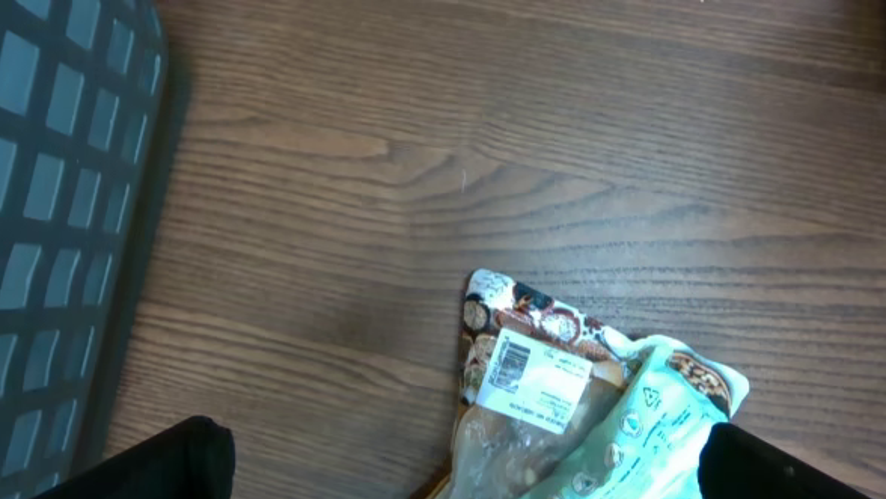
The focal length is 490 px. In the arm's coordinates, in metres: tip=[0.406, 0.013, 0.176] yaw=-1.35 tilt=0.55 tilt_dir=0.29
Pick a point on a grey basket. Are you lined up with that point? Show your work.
Grey basket: at (71, 53)
Spot straight below the gripper: (470, 368)
Offset right in the image ≈ -0.156 m
Offset up in the image ≈ 0.125 m
Image right, in the arm's axes = (cos(yaw), sin(yaw)) = (cos(-1.35), sin(-1.35)) = (0.219, -0.976)
Image up, in the arm's axes = (-sin(yaw), cos(yaw)) = (0.976, 0.219)
Move = offset right × image right + offset up × image up = -0.156 × (0.219, -0.976) + 0.125 × (0.976, 0.219) = (0.088, 0.180) m
Goal = tip + move = (0.406, 0.013) + (0.088, 0.180) = (0.494, 0.193) m
Length of the move = √(0.088² + 0.180²) = 0.200 m
Lined up (within 0.02 m)? 0.200 ≥ 0.02, so no
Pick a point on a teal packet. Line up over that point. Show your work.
Teal packet: at (617, 495)
Spot straight below the gripper: (470, 368)
Offset right in the image ≈ 0.068 m
Offset up in the image ≈ -0.054 m
Image right, in the arm's axes = (cos(yaw), sin(yaw)) = (cos(-1.35), sin(-1.35)) = (0.219, -0.976)
Image up, in the arm's axes = (-sin(yaw), cos(yaw)) = (0.976, 0.219)
Move = offset right × image right + offset up × image up = 0.068 × (0.219, -0.976) + (-0.054) × (0.976, 0.219) = (-0.038, -0.078) m
Goal = tip + move = (0.406, 0.013) + (-0.038, -0.078) = (0.368, -0.065) m
Length of the move = √((-0.038)² + (-0.078)²) = 0.087 m
Lined up before moving (within 0.02 m)? 0.087 ≥ 0.02, so no
